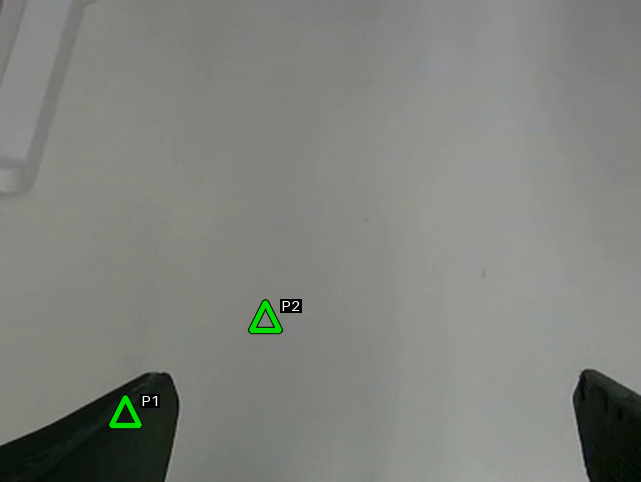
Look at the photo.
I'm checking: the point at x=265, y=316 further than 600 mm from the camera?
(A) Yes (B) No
(B)

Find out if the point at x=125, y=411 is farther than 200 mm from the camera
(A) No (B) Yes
(A)

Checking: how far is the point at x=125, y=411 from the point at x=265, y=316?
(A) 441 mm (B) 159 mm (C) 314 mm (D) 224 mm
(C)

